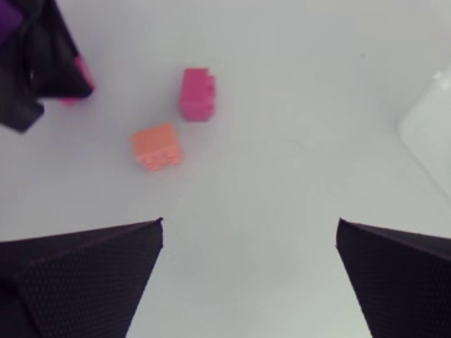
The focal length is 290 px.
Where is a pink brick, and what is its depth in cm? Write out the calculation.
Position in the image: (197, 97)
Edge pixels: (197, 69), (197, 121)
Size in the image = 121 - 69 = 52 px
True size: about 4.0 cm
Distance = focal length * true size / size in the image = 290 * 4.0 / 52 = 22.3 cm
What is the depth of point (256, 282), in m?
0.200
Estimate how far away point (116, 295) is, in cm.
7.0
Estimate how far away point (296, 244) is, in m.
0.211
